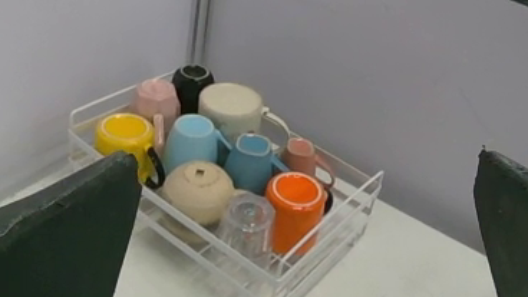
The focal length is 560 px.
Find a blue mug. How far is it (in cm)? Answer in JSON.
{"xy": [194, 139], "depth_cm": 80.6}
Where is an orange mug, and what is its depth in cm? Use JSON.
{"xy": [296, 194], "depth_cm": 77.7}
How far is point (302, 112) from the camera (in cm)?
107.2
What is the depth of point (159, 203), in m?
0.74
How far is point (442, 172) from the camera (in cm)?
96.1
